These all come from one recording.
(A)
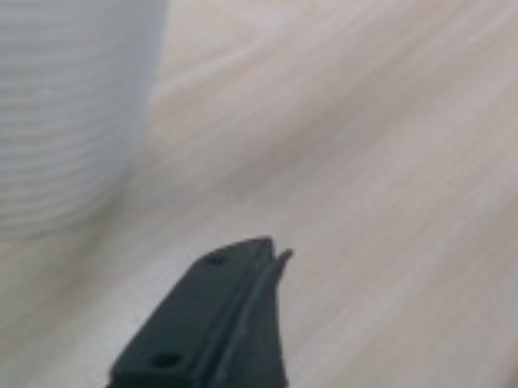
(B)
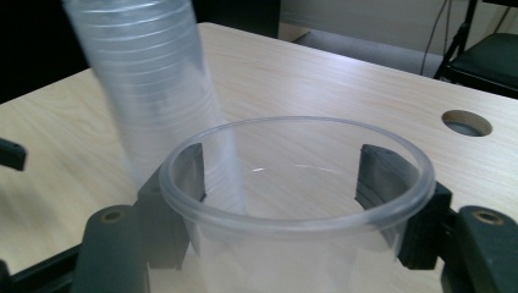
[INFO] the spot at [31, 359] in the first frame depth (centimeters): 16.0
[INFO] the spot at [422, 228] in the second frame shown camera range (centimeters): 7.7
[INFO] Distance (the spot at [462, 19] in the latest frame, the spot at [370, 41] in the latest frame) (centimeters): 47.4
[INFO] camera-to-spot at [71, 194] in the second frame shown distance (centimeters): 26.5
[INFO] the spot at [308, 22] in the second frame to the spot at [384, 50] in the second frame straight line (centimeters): 49.0
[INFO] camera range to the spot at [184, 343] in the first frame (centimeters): 7.7
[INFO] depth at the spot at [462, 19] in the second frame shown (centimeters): 116.4
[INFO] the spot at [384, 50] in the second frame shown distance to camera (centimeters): 150.4
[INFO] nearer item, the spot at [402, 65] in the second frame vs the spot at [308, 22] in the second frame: spot at [402, 65] in the second frame
